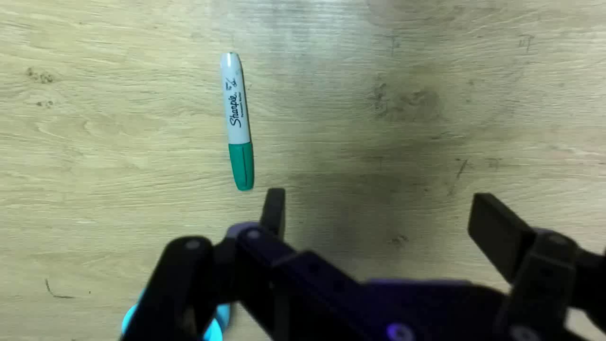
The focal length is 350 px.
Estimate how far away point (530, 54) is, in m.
0.328
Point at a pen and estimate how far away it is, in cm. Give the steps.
Location: (232, 81)
Edges: (228, 52), (245, 190)
Size in the image = sqrt((245 - 228)^2 + (190 - 52)^2) = 139 px
Physical size ≈ 13.9 cm
Distance = focal length * physical size / size in the image = 350 * 13.9 / 139 = 35.0 cm
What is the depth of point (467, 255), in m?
0.406
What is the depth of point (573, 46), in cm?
32.5
